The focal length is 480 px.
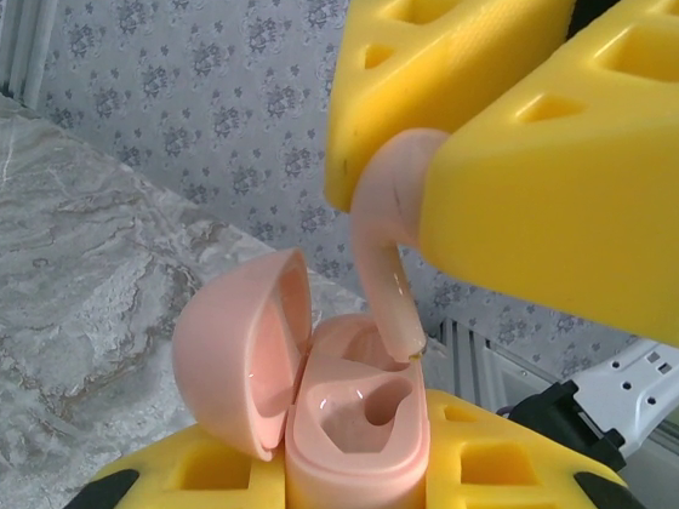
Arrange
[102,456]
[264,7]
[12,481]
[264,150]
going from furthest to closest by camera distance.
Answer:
1. [264,150]
2. [264,7]
3. [102,456]
4. [12,481]

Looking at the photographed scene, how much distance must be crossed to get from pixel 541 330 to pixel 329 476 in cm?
72.8

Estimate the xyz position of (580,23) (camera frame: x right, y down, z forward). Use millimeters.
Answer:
(47, -45, 90)

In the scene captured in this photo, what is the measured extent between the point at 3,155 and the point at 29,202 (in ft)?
0.302

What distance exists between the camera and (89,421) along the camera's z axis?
0.344m

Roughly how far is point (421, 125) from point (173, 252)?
516 mm

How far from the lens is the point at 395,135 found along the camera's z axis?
6.5 cm

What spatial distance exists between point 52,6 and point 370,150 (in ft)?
2.568

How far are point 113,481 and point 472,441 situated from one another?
0.049m

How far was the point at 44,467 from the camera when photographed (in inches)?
12.06

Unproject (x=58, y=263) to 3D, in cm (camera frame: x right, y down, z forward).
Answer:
(-26.4, 0.8, 44.7)

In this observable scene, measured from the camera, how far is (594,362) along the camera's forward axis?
718mm

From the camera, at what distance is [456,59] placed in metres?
0.067

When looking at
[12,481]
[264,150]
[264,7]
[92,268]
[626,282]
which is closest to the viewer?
[626,282]

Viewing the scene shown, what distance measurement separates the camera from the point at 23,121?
610mm

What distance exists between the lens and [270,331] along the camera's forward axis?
0.073 metres

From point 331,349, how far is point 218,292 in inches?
1.05

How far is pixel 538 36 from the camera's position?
81 mm

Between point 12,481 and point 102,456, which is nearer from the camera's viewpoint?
point 12,481

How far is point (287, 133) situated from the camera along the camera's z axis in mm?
665

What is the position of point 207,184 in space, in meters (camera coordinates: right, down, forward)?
(-0.199, -0.106, 0.719)

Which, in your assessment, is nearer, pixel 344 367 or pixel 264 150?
pixel 344 367
